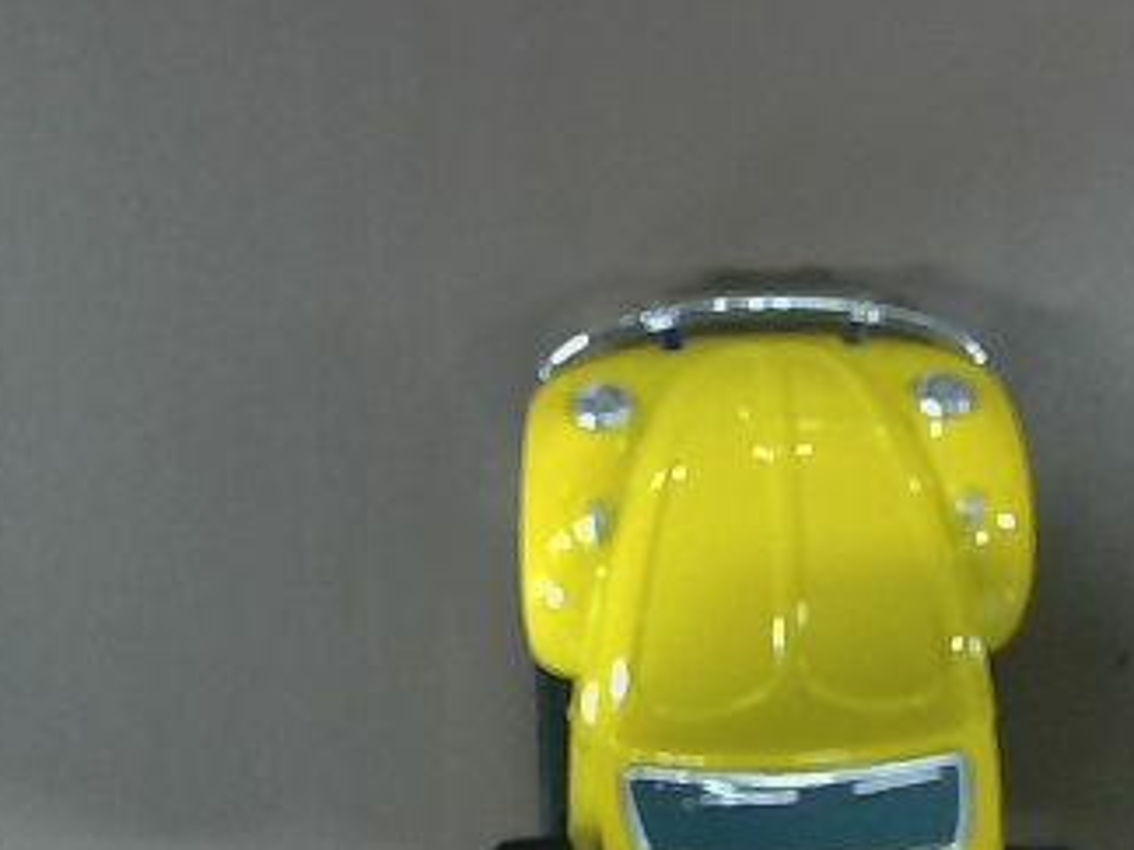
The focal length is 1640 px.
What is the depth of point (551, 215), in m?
0.167
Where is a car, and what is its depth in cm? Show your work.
Position in the image: (775, 480)
Opposite edges: (568, 745), (995, 745)
Apparent span = 995 - 568 = 427 px
Real span ≈ 3.6 cm
Depth = focal length * real span / apparent span = 1640 * 3.6 / 427 = 13.8 cm
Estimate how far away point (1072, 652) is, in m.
0.178
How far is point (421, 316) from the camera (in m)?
0.168
